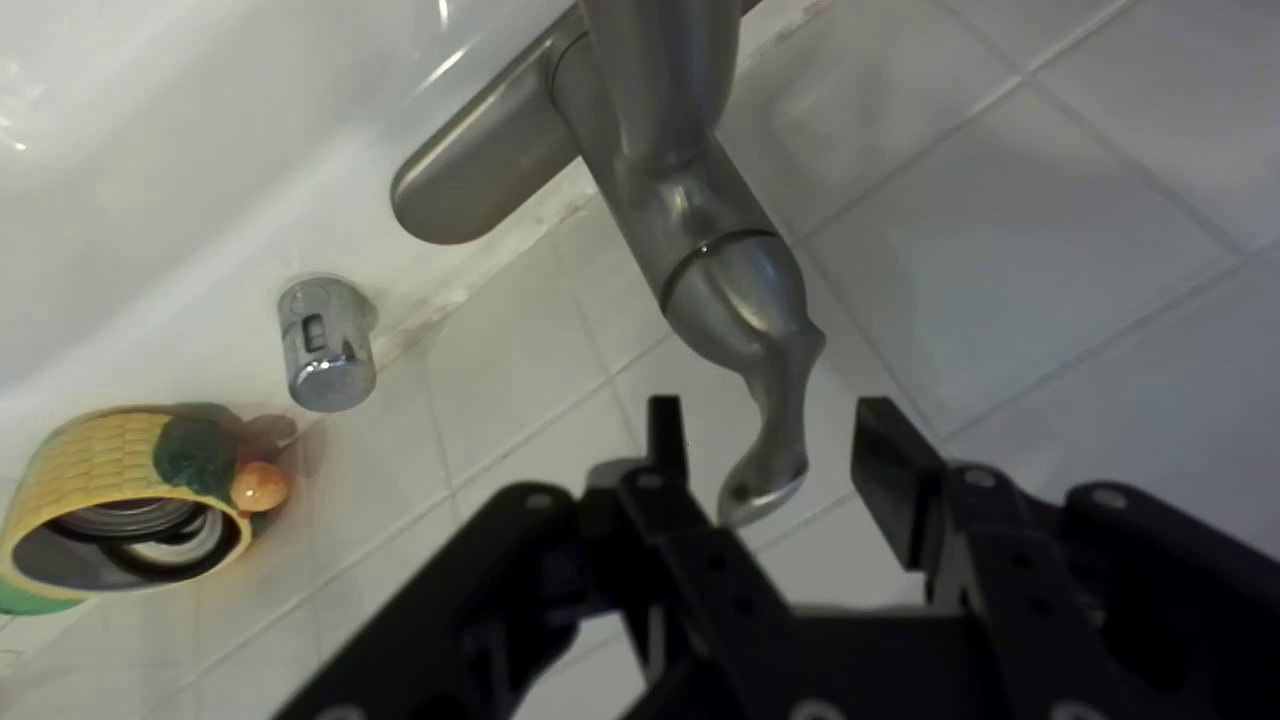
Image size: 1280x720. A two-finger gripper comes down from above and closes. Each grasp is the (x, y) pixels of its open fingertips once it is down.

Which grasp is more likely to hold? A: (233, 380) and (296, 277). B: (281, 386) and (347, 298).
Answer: B

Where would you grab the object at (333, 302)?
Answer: [[260, 352], [391, 342]]

